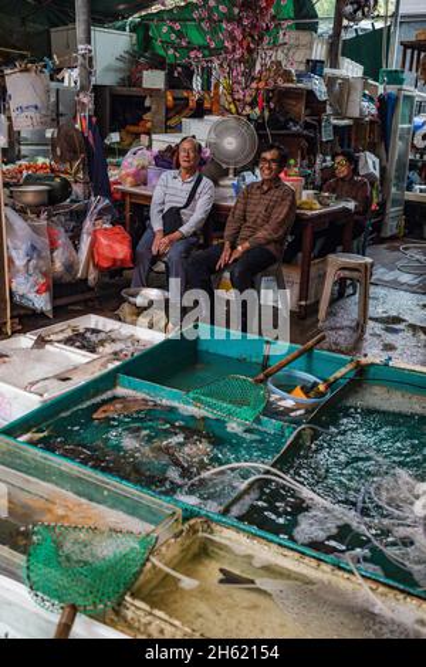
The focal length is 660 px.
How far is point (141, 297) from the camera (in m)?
4.90
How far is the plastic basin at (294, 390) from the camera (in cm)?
350.4
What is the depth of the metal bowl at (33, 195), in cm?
536.3
